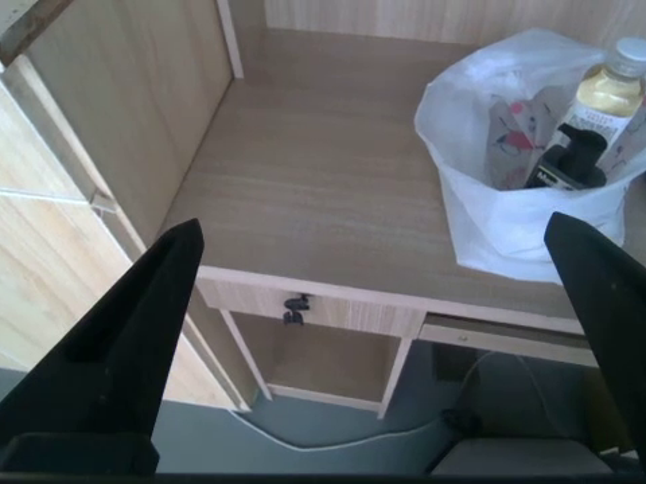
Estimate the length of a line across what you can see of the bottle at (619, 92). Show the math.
True span ≈ 5.9 cm
Edge pixels: (587, 74), (641, 104)
Span in the image = √((641 - 587)² + (104 - 74)²) = 62 px
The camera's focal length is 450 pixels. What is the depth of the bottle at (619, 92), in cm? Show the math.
Depth = focal length × true span / span in the image = 450 × 5.9 / 62 = 42.8 cm
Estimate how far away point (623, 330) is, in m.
0.095
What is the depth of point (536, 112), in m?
0.606
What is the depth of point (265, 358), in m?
0.951
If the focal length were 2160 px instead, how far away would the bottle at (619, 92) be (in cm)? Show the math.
Depth = focal length × true span / span in the image = 2160 × 5.9 / 62 = 205.5 cm
